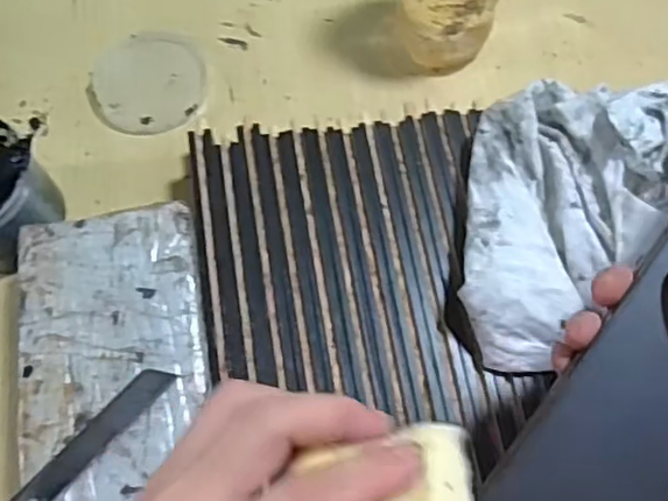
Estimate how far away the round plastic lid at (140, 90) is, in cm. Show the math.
Edges: (88, 84), (208, 84)
Real size ≈ 8.8 cm
Size in pixels = 208 - 88 = 120 px
Focal length ≈ 710 px
Depth = focal length × real size / size in pixels = 710 × 8.8 / 120 = 52.1 cm
